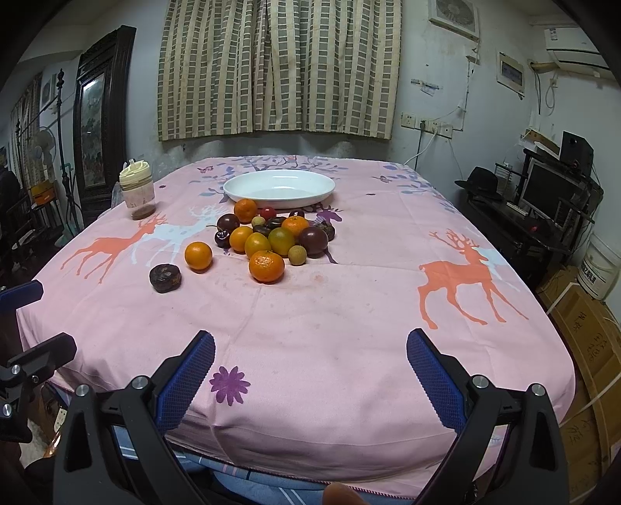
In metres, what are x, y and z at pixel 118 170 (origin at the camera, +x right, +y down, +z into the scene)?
(-1.379, -0.672, 1.183)

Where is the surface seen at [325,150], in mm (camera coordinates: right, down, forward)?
(78, -665, 1287)

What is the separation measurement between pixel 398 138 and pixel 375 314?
131.5cm

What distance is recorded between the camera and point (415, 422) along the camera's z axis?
14.1 cm

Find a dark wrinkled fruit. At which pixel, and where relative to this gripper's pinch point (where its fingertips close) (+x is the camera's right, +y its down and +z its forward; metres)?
(165, 277), offset (-0.182, -0.021, 0.126)

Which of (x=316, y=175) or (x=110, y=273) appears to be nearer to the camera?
(x=110, y=273)

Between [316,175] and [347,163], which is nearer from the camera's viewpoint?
[316,175]

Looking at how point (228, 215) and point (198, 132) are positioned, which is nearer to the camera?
point (228, 215)

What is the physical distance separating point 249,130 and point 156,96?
846mm

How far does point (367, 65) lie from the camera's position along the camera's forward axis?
0.880 metres

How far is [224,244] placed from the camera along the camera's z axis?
0.345 meters

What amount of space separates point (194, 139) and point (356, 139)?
40.15 inches

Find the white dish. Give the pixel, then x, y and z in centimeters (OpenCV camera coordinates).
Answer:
[280, 188], at (-8.1, -19.0, 57.6)

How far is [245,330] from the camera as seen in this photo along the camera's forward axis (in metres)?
0.214

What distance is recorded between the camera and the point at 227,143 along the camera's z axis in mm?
1274

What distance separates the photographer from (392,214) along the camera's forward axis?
475 millimetres

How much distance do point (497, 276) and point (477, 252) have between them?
0.228ft

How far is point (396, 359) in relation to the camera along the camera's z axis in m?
0.190

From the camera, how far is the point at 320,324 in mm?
229
